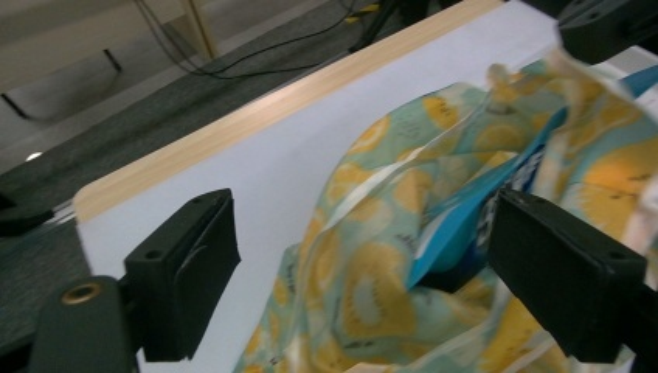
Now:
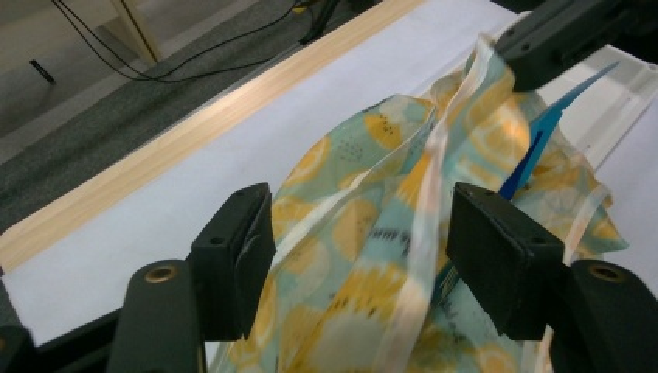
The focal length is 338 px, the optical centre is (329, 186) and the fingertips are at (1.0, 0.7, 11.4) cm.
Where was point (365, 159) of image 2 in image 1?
[421, 136]
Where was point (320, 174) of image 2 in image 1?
[379, 147]
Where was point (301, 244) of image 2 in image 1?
[363, 202]
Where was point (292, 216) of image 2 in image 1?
[353, 180]
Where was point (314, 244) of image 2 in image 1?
[375, 201]
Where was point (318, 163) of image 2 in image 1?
[379, 137]
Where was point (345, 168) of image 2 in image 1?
[402, 143]
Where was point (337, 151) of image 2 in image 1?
[396, 128]
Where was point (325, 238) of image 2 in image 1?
[385, 197]
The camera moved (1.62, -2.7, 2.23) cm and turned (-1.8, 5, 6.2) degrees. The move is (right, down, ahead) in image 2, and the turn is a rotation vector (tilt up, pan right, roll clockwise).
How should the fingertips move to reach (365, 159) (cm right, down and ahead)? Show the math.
Match in image 1: (421, 136)
Lens distortion: small
Corrected for the turn = (421, 136) rotated by (1.8, -5, -6.2) degrees = (384, 118)
Parallax in y = 118 − 159 = -41 px
Pixels from centre = 118 − 186 = -68 px
Depth = (focal length × move down − pixels from centre × move ahead) ÷ parallax = (338 × (-2.7) − (-68) × 2.23) ÷ (-41) = (-912.6 − (-151.64)) ÷ (-41) = -760.96 ÷ (-41) = 18.6 cm
Right of the camera = (x − centre x) × depth ÷ focal length = (365 − 329) × 18.6 ÷ 338 = 2.0 cm
Down from the camera = (y − centre y) × depth ÷ focal length = (159 − 186) × 18.6 ÷ 338 = -1.5 cm
From the fingertips = (right, down, depth) − fingertips = (2.0, -1.5, 18.6) − (1.0, 0.7, 11.4) = (1.0, -2.2, 7.2) cm
If I closed now, would that point be between the fingertips? no
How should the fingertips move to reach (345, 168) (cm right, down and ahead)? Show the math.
Match in image 1: (402, 143)
Lens distortion: small
Corrected for the turn = (402, 143) rotated by (1.8, -5, -6.2) degrees = (366, 127)
Parallax in y = 127 − 168 = -41 px
Pixels from centre = 127 − 186 = -59 px
Depth = (focal length × move down − pixels from centre × move ahead) ÷ parallax = (338 × (-2.7) − (-59) × 2.23) ÷ (-41) = (-912.6 − (-131.57)) ÷ (-41) = -781.03 ÷ (-41) = 19.0 cm
Right of the camera = (x − centre x) × depth ÷ focal length = (345 − 329) × 19.0 ÷ 338 = 0.9 cm
Down from the camera = (y − centre y) × depth ÷ focal length = (168 − 186) × 19.0 ÷ 338 = -1.0 cm
From the fingertips = (right, down, depth) − fingertips = (0.9, -1.0, 19.0) − (1.0, 0.7, 11.4) = (-0.1, -1.7, 7.6) cm
If I closed now, would that point be between the fingertips? no
